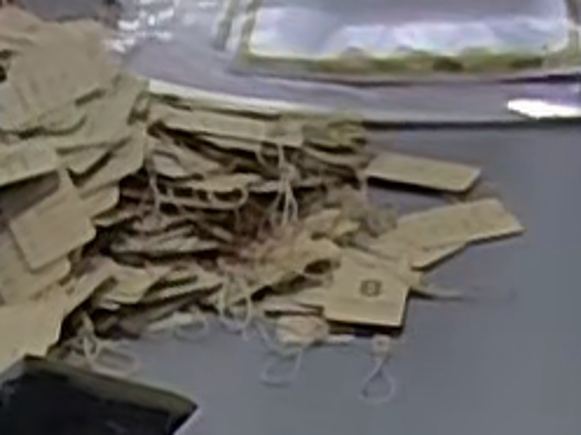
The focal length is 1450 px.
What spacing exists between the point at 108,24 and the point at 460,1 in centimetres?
26.9

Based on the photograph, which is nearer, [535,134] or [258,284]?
[258,284]

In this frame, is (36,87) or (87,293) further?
(36,87)

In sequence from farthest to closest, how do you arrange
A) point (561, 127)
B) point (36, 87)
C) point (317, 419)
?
point (561, 127) > point (36, 87) > point (317, 419)

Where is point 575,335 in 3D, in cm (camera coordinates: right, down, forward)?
(14.6, 6.1, 75.4)

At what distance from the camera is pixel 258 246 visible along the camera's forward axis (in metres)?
0.781

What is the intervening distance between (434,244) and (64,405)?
241mm

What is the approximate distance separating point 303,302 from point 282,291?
1.5 centimetres

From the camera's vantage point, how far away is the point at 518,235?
819 mm

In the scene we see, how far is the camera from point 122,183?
0.782 m

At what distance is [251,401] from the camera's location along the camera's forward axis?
2.255 ft

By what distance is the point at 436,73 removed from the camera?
999mm

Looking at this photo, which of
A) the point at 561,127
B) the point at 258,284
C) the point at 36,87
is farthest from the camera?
the point at 561,127

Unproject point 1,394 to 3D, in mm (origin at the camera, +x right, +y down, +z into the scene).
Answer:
(-136, 83, 674)

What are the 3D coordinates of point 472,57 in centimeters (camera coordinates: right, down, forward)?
(12.5, -11.1, 102.7)

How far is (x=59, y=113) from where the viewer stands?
0.822 metres

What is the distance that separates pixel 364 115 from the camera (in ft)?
3.141

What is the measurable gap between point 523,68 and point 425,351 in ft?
1.104

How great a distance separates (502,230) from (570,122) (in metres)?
0.139

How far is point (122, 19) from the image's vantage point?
1.141 meters

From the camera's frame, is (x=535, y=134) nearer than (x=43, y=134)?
No

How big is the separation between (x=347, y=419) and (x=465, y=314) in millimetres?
92

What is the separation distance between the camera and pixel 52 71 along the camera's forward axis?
86.5 centimetres
